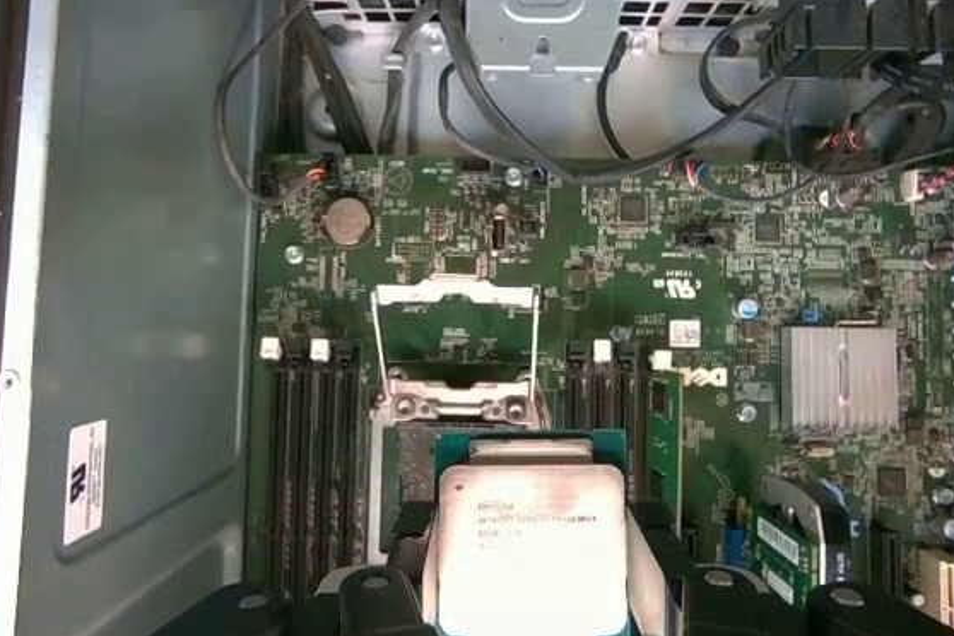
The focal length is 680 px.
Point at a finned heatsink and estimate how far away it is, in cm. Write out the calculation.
Location: (840, 378)
Edge pixels: (782, 381), (898, 381)
Apparent size = 898 − 782 = 116 px
Physical size ≈ 4.6 cm
Depth = focal length × physical size ÷ apparent size = 680 × 4.6 ÷ 116 = 27.0 cm
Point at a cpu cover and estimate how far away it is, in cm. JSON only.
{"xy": [459, 294], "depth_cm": 28.8}
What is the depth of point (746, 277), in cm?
29.0
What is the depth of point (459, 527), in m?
0.155
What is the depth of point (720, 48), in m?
0.314
